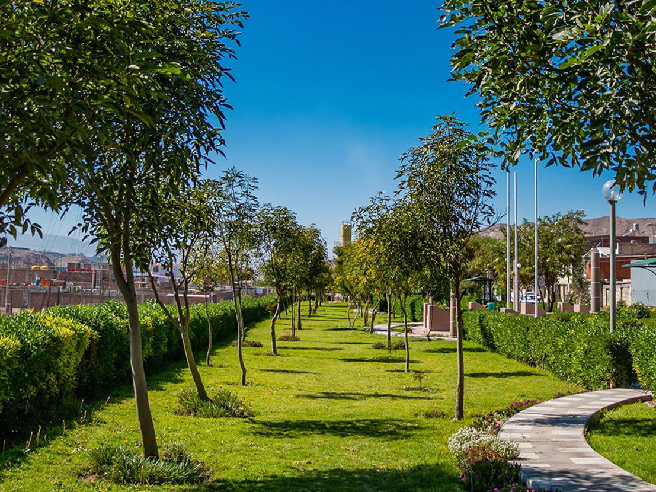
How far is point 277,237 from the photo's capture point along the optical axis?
783 inches

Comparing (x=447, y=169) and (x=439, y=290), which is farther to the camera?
(x=439, y=290)

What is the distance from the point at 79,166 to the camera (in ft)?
12.1

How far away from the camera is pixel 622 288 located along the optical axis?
51.5m

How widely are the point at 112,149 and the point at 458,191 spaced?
19.6 feet

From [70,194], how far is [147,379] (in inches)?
341

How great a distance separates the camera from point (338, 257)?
2067 inches

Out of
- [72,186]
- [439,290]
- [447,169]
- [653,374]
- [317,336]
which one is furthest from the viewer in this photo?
[317,336]

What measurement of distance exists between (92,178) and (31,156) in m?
1.14

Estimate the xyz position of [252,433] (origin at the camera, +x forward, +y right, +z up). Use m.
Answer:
(8.86, -1.16, -2.89)

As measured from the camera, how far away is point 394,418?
33.6ft

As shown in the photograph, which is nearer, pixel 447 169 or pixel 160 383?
pixel 447 169

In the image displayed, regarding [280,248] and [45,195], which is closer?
[45,195]

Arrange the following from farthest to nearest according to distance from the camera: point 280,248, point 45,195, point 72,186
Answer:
point 280,248, point 72,186, point 45,195

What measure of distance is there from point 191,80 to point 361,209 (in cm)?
817

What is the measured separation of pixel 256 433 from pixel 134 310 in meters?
3.46

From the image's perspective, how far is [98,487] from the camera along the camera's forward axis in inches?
230

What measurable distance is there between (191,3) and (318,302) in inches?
2369

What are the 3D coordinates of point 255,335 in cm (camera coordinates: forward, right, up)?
(2861, -362, -447)

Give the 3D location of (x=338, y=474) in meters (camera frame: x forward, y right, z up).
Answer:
(6.71, 0.13, -2.67)

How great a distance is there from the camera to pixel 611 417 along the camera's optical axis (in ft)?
29.4

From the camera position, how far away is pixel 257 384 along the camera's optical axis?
1384 cm

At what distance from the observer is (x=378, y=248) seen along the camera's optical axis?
13541mm
